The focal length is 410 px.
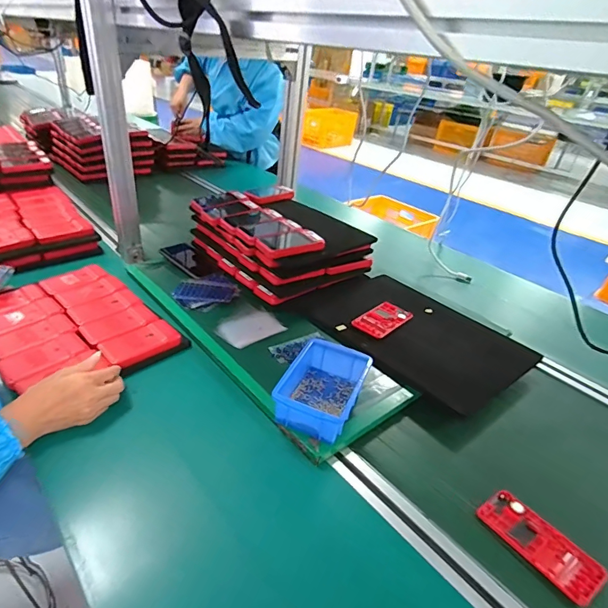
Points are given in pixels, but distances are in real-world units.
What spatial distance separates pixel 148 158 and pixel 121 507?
52.71 inches

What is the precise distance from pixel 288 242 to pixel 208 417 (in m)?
0.380

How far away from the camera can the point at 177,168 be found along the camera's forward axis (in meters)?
1.616

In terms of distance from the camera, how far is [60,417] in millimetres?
491

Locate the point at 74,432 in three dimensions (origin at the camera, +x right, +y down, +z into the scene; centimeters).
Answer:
(-30.9, 17.4, 51.1)

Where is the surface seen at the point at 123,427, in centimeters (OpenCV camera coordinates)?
(-25.3, 17.3, 53.8)

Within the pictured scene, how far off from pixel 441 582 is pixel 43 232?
0.988 metres

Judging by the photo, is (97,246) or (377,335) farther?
(97,246)

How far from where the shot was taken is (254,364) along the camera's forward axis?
637 millimetres

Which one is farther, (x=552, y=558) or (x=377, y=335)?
(x=377, y=335)

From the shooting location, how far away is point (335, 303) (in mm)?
813

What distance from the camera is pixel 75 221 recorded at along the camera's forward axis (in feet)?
3.070

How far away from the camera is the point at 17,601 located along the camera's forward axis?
3.024 feet

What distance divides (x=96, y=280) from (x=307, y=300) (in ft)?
1.373

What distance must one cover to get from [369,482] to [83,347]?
0.470 m

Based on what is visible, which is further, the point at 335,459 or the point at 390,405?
the point at 390,405

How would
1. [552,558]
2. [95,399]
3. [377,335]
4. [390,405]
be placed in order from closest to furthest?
1. [552,558]
2. [95,399]
3. [390,405]
4. [377,335]

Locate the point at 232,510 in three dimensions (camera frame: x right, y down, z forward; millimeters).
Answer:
(-98, 284, 531)

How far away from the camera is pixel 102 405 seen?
1.729 feet

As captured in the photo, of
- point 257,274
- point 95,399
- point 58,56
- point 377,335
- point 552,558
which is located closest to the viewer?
point 552,558

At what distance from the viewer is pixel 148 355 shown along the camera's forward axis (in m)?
0.624

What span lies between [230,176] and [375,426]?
1.470 m

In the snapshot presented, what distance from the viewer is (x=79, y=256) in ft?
3.000
